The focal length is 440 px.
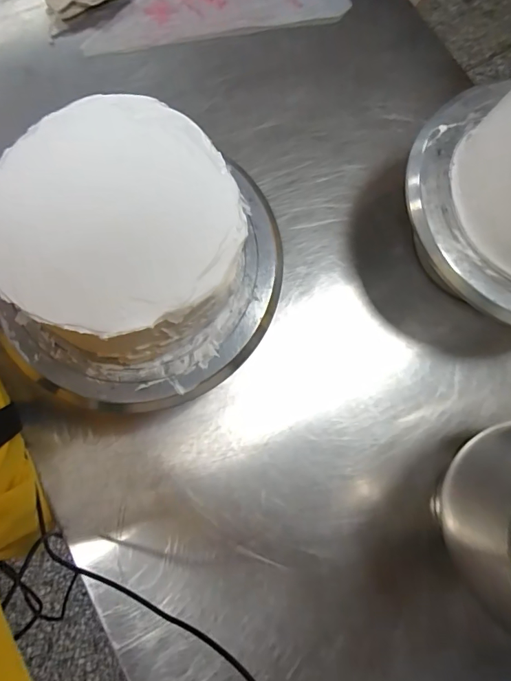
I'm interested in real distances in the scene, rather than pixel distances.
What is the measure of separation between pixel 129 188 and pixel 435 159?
1.117 feet

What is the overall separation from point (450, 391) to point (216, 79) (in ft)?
1.773

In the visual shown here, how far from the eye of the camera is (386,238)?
60.6 centimetres

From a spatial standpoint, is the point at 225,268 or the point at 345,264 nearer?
the point at 225,268

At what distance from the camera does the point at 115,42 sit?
2.017 feet

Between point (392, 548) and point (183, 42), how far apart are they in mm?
751

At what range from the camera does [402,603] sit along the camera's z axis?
0.554m

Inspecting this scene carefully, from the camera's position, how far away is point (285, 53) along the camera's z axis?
63.2cm

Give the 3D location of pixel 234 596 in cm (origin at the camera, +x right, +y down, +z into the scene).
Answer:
(-2.5, 29.2, 52.4)

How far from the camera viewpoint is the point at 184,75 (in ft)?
1.978

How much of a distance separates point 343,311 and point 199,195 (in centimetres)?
31.2

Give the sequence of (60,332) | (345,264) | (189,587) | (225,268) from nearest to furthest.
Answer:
(225,268) → (60,332) → (189,587) → (345,264)

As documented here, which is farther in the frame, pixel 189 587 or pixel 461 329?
pixel 461 329

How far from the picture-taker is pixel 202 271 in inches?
12.86

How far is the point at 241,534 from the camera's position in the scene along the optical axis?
21.07 inches

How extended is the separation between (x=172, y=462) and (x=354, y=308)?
307 mm

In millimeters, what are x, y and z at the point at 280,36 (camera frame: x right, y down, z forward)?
(38, -463, 638)

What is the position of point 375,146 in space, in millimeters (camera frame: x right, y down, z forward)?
(172, -281, 624)

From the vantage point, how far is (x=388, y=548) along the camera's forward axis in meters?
0.557

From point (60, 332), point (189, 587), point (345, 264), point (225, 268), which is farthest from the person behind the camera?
point (345, 264)

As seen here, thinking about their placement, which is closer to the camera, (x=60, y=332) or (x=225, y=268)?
(x=225, y=268)

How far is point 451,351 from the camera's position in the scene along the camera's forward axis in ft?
1.953

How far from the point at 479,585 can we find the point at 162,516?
33.9cm
